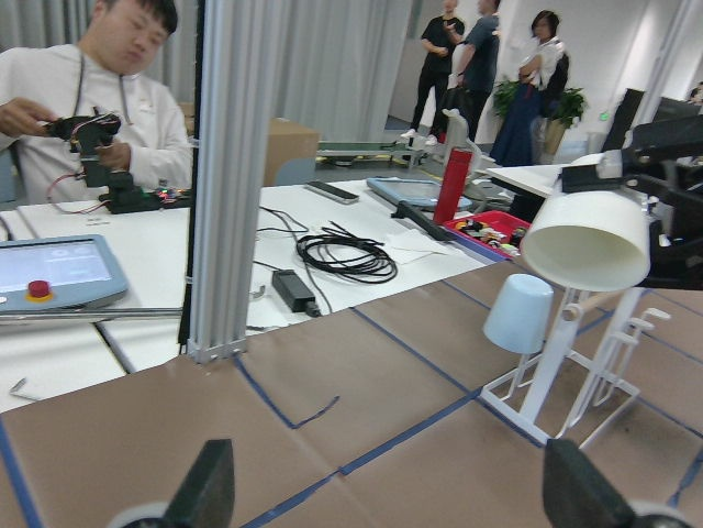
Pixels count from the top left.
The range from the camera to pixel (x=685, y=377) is 83 cm.
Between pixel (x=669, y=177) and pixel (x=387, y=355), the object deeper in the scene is pixel (x=387, y=355).
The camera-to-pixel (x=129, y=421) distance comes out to 52 cm.
